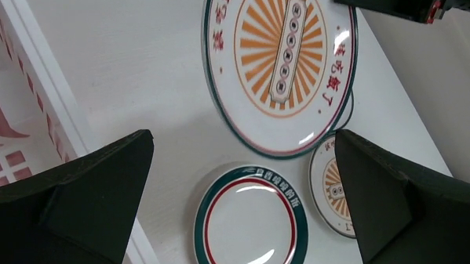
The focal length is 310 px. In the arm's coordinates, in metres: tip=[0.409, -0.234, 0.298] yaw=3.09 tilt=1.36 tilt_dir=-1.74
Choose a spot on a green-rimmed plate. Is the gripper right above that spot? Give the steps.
Green-rimmed plate: pixel (251, 225)
Going straight down, the gripper lands at: (139, 201)
Gap right in the image ≈ 0.154 m
Gap up in the image ≈ -0.023 m
Image right, in the arm's axes = (cos(yaw), sin(yaw)) = (cos(3.09), sin(3.09)) = (-0.999, 0.052)
Image up, in the arm's axes = (-sin(yaw), cos(yaw)) = (-0.052, -0.999)
Move = gap right × image right + gap up × image up = 0.154 × (-0.999, 0.052) + (-0.023) × (-0.052, -0.999) = (-0.153, 0.031) m
New position = tip + move = (0.409, -0.234) + (-0.153, 0.031) = (0.256, -0.203) m
Distance to move = √((-0.153)² + 0.031²) = 0.156 m
Lined up (within 0.02 m)? 0.156 ≥ 0.02, so no
